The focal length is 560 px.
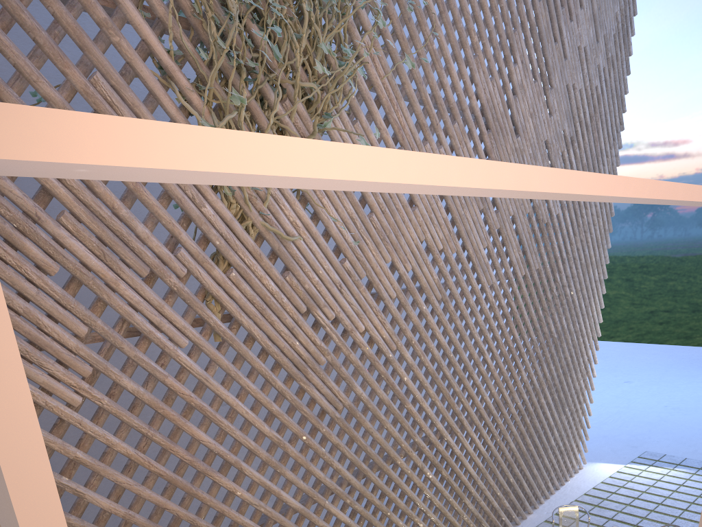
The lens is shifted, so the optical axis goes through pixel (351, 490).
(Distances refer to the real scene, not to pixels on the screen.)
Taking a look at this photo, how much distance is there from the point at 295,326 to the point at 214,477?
0.60 meters

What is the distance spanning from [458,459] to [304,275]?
1557 millimetres

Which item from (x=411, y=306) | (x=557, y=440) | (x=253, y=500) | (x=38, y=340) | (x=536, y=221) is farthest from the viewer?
(x=557, y=440)

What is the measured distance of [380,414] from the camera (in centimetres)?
247

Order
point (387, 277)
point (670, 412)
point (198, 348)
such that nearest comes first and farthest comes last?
point (198, 348)
point (387, 277)
point (670, 412)

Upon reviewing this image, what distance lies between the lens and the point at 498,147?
2.80 metres

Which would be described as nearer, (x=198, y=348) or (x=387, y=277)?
(x=198, y=348)

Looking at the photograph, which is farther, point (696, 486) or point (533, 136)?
point (696, 486)

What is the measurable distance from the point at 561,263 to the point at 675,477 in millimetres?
2183

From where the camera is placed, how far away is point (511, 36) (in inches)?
106

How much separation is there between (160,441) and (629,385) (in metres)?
7.72

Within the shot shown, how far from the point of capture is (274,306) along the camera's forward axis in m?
1.89

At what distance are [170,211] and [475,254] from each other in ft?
5.27

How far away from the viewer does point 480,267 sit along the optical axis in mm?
2890

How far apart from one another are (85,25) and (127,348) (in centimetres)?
204

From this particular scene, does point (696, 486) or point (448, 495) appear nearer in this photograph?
point (448, 495)

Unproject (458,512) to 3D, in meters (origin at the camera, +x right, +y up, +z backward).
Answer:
(0.63, -0.13, -3.30)

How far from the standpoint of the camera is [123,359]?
2975mm

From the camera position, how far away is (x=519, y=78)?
2.81m

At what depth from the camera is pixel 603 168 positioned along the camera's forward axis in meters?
4.00

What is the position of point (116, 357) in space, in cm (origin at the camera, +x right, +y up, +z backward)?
(-122, 69, -295)

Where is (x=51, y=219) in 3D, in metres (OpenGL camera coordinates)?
(-0.70, 0.63, -1.31)

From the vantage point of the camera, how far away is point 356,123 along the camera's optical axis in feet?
6.58
